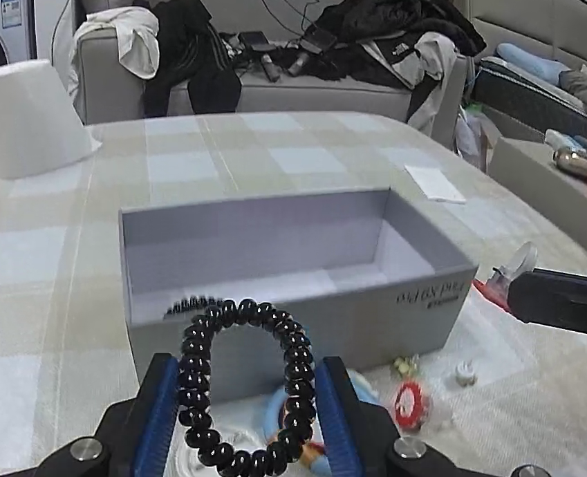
From the viewpoint of this photo, the surface at [535, 0] is 203.2 cm away.
The grey box seen at [293, 271] appears at a camera distance of 30.0 cm.
The distance from the camera to the counter seen at [3, 278] is 25.8 cm.
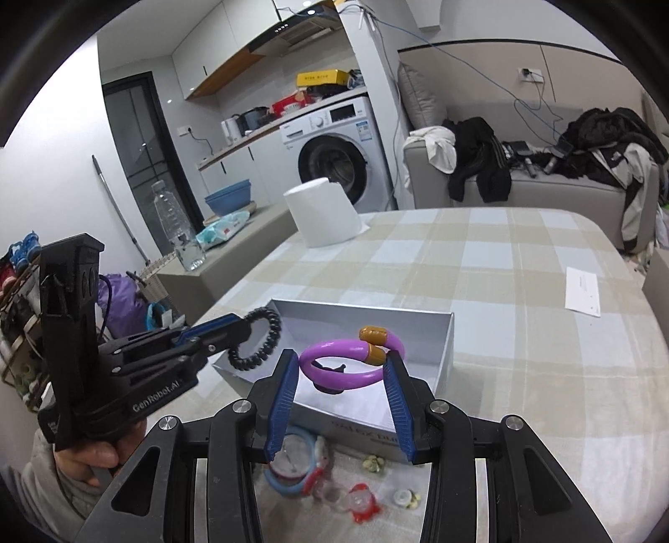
From the viewpoint of this photo, the surface at [160, 137] is 157.8 cm away.
The surface at [552, 313] appears at a camera distance of 20.7 cm.
The distance from the camera to the surface at [312, 187] is 45.7 cm.
